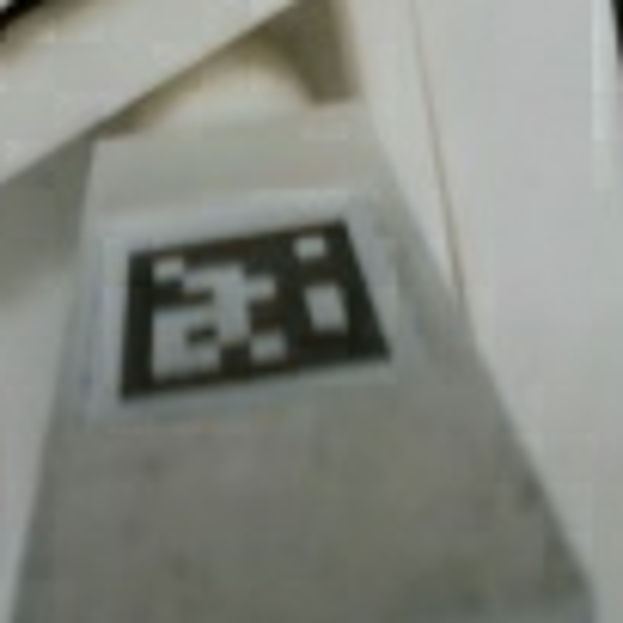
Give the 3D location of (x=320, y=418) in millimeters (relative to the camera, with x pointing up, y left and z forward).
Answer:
(-4, -1, 72)

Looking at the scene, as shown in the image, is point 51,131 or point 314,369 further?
point 51,131

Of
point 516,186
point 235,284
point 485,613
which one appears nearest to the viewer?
point 485,613

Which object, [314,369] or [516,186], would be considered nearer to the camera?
[314,369]

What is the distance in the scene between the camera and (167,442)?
0.071m

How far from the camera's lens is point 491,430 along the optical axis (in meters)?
0.070

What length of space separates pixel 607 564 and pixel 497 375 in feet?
0.063

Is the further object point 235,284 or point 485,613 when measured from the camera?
point 235,284

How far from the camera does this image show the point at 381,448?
0.070m

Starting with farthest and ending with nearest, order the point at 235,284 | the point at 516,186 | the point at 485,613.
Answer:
1. the point at 516,186
2. the point at 235,284
3. the point at 485,613

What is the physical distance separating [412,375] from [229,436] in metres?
0.015

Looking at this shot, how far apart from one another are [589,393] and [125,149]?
56 millimetres

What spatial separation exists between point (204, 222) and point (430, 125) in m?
0.029

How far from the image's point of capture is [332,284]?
3.35 inches

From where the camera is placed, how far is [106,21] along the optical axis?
103 mm

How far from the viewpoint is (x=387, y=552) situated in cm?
6.3

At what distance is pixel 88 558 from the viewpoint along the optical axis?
0.207ft

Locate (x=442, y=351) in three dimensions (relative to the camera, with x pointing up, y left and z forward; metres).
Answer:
(-0.002, -0.010, 0.077)

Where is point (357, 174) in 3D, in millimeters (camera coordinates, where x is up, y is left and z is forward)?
(8, -5, 99)

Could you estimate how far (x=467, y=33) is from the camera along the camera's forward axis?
0.352 feet

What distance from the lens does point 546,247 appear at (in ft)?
0.370

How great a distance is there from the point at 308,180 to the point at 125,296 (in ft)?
0.072
